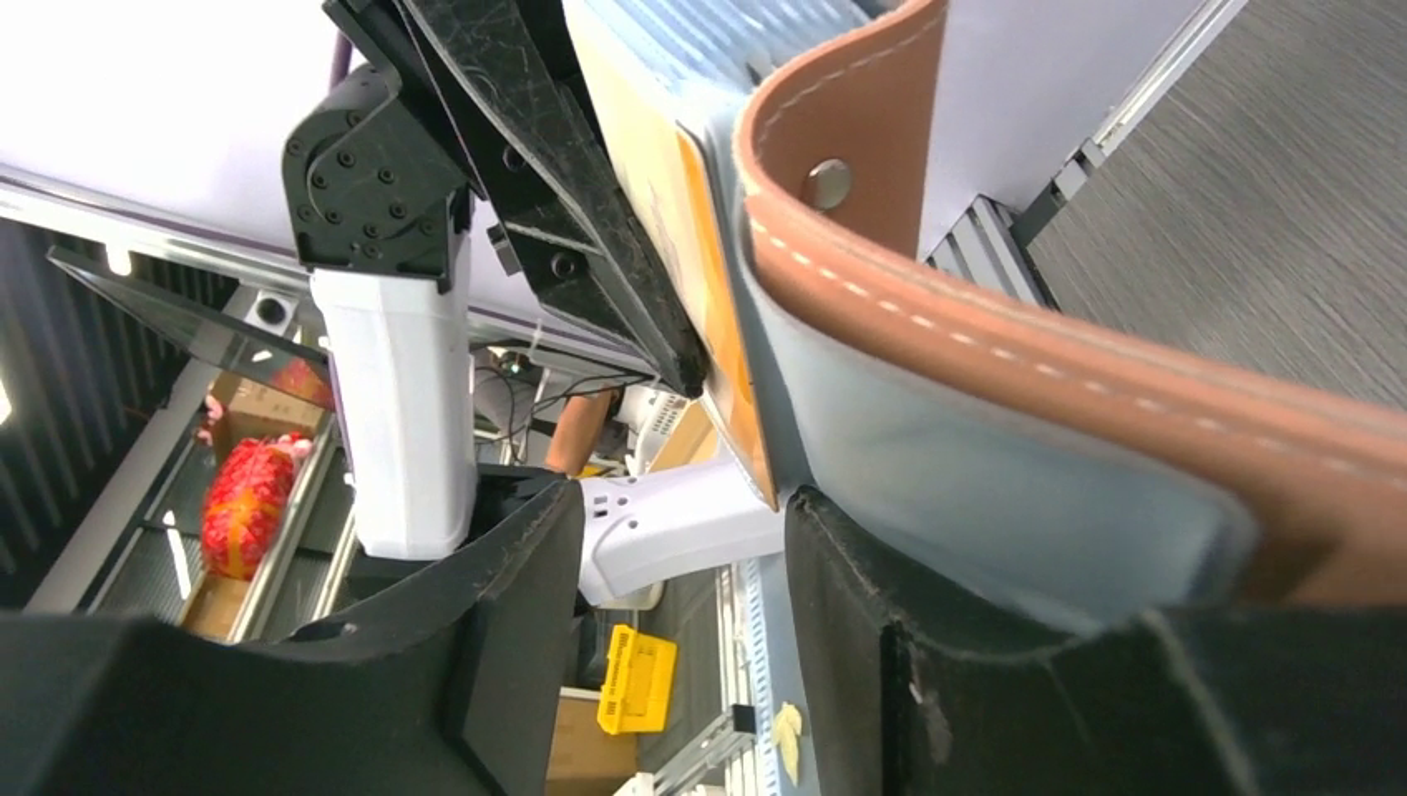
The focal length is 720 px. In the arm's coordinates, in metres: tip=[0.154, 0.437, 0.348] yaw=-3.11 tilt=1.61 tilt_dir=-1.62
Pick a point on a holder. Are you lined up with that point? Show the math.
Holder: pixel (996, 382)
Where the gripper would land if it went straight down: right of the picture
Gap right in the picture ~ 0.076 m (as if seen from straight overhead; perspective puts the point's pixel left of the landing spot)
Gap up in the picture ~ -0.038 m
Picture right, in the arm's axes = (cos(yaw), sin(yaw)) = (cos(-3.11), sin(-3.11)) = (-1.000, -0.032)
Picture up, in the arm's axes = (-sin(yaw), cos(yaw)) = (0.032, -1.000)
Move = gap right * picture right + gap up * picture up = 0.076 * (-1.000, -0.032) + (-0.038) * (0.032, -1.000) = (-0.077, 0.036) m
Target = tip + move = (0.154, 0.437) + (-0.077, 0.036) = (0.077, 0.473) m
Length of the move = sqrt((-0.077)**2 + 0.036**2) = 0.085 m
Lined up (within 0.02 m)? 0.085 >= 0.02, so no
